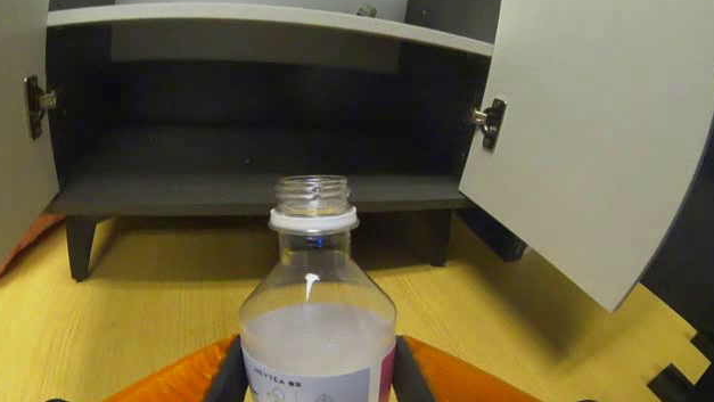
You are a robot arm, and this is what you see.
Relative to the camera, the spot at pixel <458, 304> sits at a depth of 38 cm.
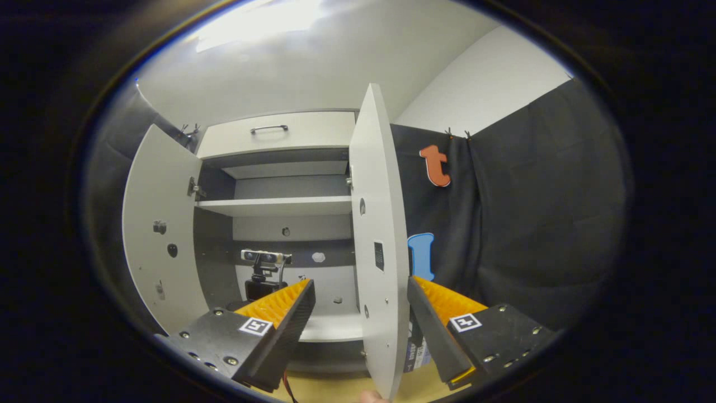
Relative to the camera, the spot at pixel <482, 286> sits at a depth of 76 cm.
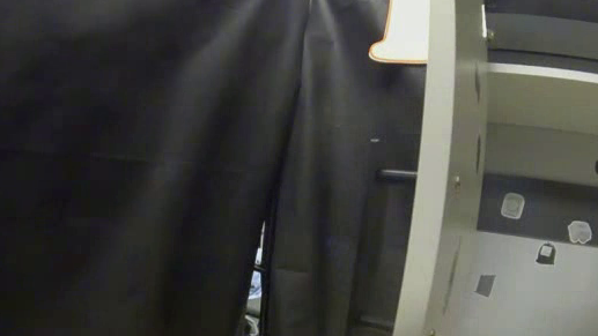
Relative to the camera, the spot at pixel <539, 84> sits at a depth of 41 cm.
